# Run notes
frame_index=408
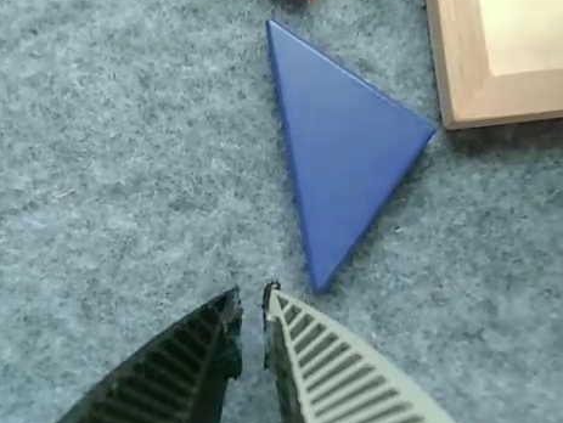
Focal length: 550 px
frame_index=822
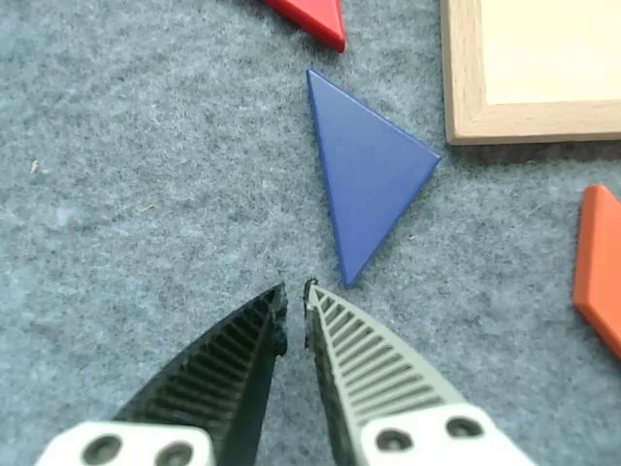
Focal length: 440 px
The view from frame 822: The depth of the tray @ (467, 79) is 127 mm.
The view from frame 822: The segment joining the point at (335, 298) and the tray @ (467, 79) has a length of 73 mm.
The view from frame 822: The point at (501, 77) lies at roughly 132 mm from the camera.
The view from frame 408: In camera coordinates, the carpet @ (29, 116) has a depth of 138 mm.
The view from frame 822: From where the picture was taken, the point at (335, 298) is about 117 mm away.
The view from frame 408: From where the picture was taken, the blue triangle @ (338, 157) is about 126 mm away.
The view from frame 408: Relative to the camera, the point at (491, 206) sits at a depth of 134 mm.
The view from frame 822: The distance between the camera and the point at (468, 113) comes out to 126 mm.
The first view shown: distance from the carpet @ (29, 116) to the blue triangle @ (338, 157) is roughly 78 mm
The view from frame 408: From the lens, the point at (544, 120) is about 135 mm away.
